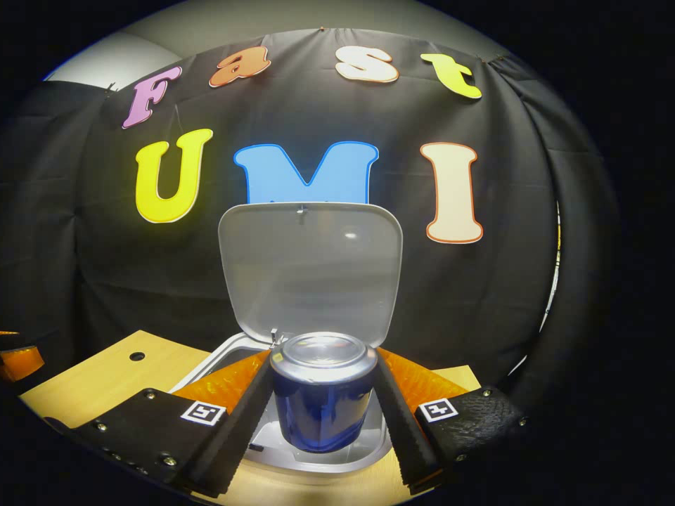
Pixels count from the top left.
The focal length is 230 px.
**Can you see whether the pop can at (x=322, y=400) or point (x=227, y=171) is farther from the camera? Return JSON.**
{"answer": "point (x=227, y=171)"}

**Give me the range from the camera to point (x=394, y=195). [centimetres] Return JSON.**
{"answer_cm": 50.5}

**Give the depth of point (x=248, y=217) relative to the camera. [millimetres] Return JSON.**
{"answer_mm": 212}

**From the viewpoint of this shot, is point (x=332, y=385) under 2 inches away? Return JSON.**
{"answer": false}

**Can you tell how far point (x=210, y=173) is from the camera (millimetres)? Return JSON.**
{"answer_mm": 472}

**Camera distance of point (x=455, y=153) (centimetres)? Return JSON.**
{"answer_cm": 48.3}

